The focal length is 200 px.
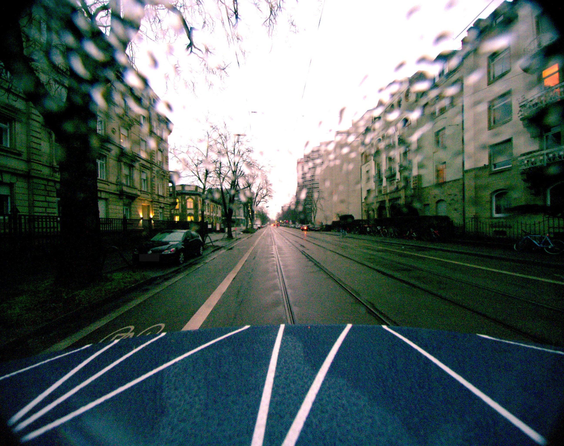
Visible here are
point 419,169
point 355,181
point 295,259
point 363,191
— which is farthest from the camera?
point 355,181

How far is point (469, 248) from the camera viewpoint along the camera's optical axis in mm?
11016

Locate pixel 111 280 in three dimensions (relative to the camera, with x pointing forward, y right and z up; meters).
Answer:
(5.66, -4.90, -1.58)

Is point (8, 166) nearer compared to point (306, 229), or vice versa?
point (8, 166)

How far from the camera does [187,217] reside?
38.9 metres

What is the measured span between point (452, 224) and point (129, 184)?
107 feet

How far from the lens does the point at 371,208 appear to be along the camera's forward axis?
105ft

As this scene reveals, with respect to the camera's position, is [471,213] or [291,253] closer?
[291,253]

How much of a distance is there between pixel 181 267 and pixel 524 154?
21.9m

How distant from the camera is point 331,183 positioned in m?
65.1

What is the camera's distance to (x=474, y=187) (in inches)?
656

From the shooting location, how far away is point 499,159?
598 inches

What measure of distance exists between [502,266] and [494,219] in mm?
11757

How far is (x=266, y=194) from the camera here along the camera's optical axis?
1960 inches

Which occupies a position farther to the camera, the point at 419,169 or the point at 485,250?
the point at 419,169

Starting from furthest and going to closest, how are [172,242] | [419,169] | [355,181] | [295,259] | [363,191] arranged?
[355,181]
[363,191]
[419,169]
[172,242]
[295,259]

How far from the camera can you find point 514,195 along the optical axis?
46.3ft

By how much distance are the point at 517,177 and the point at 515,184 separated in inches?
19.1

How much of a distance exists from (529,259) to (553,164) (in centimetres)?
794

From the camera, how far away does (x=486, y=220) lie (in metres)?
16.0

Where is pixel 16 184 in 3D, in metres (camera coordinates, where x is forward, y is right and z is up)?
(11.44, -15.40, 2.33)

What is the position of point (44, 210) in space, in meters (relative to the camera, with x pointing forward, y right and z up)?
(12.67, -15.27, 0.92)

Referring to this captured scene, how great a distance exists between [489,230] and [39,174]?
106 feet
